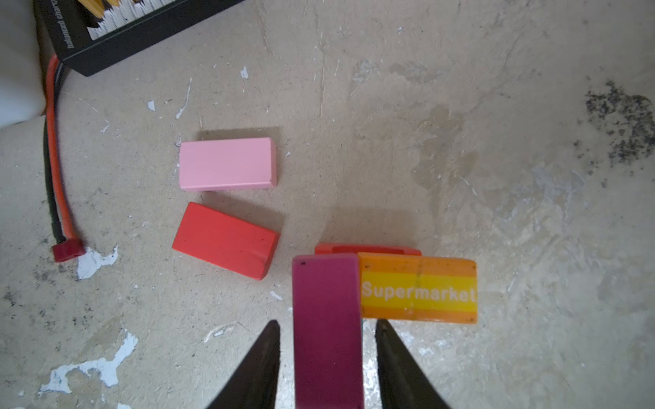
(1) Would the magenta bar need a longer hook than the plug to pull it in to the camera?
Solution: no
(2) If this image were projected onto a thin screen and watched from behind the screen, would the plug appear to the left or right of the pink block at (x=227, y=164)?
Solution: right
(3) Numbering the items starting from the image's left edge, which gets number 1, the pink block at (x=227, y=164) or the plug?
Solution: the plug
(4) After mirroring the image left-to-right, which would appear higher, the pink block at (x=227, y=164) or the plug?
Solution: the pink block
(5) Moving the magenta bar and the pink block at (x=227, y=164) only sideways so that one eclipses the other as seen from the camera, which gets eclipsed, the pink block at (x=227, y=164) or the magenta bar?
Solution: the pink block
